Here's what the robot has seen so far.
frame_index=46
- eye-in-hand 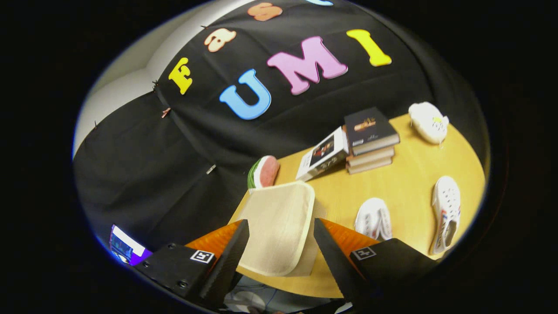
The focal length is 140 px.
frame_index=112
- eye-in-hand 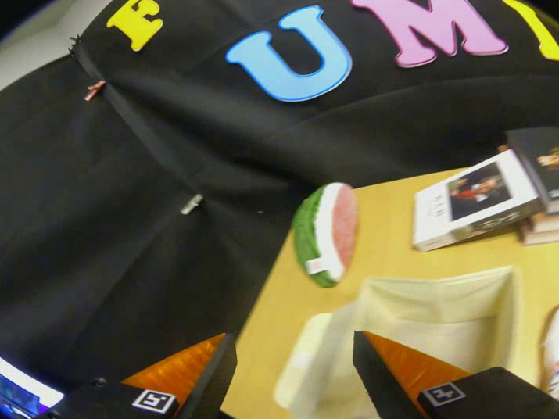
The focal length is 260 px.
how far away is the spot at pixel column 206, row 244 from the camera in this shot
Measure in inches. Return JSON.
{"estimate_in": 38.2}
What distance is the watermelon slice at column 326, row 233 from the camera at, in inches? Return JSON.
{"estimate_in": 21.1}
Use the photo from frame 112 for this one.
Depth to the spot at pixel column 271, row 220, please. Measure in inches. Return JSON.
{"estimate_in": 41.7}
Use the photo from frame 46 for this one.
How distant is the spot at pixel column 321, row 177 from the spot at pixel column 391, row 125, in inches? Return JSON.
{"estimate_in": 14.4}
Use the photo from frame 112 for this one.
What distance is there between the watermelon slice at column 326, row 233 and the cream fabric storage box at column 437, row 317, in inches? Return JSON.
{"estimate_in": 11.8}
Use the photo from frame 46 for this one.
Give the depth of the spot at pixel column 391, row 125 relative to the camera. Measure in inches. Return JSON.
{"estimate_in": 14.0}
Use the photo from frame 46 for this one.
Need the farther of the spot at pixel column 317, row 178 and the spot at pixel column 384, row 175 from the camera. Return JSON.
{"estimate": "spot at pixel column 317, row 178"}
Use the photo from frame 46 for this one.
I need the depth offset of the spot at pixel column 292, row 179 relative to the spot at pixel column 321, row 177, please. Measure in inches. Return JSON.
{"estimate_in": 4.4}
